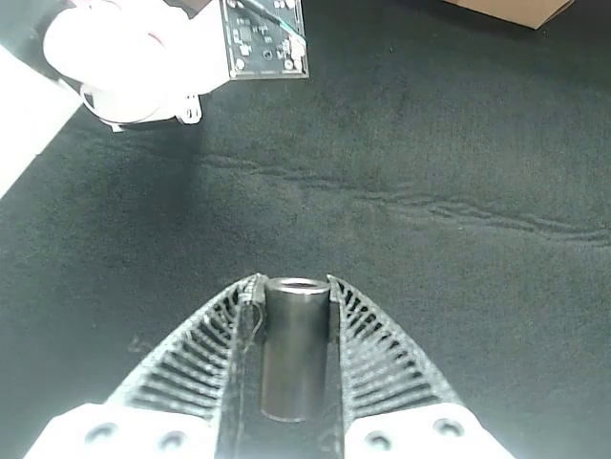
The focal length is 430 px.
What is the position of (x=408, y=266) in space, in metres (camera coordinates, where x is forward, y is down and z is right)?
(0.338, 0.033, 0.082)

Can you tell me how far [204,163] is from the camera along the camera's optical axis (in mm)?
329

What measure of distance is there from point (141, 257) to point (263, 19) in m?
0.182

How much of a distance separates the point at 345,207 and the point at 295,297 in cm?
22.2

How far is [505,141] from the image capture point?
379mm

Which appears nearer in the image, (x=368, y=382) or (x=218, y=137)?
(x=368, y=382)

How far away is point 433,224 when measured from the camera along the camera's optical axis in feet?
1.146

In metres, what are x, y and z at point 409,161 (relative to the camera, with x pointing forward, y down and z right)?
(0.359, -0.052, 0.087)

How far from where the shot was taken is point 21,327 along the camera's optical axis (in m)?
0.283

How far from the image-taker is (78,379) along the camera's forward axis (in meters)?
0.282

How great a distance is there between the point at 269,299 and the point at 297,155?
9.01 inches

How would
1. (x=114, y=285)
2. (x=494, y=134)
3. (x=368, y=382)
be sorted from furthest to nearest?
(x=494, y=134) > (x=114, y=285) > (x=368, y=382)

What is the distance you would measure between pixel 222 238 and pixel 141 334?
0.085 meters

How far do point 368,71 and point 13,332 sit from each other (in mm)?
328

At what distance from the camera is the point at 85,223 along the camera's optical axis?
30.5 cm

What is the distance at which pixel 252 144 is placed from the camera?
0.339 metres

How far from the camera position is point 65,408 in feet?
0.908

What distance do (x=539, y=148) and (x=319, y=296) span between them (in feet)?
1.111

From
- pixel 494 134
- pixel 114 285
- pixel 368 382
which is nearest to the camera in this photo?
pixel 368 382

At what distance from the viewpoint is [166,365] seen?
9.5 centimetres

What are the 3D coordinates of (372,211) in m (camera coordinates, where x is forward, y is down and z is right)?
(0.343, -0.010, 0.055)

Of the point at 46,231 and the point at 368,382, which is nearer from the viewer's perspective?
the point at 368,382
